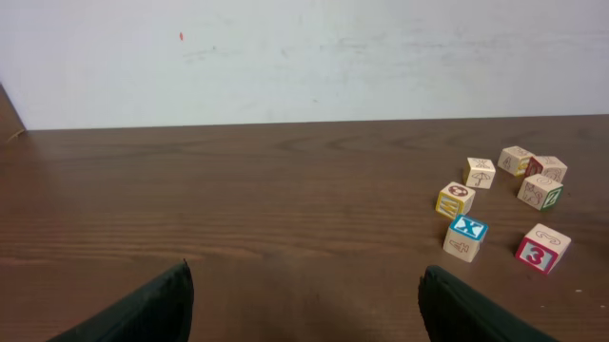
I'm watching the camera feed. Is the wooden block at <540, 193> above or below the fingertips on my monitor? above
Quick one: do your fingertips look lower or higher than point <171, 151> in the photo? lower
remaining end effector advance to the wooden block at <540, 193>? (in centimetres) 24.1 centimeters
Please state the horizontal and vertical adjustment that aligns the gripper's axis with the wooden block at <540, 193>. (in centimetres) 27.4 centimeters right and 10.9 centimeters down
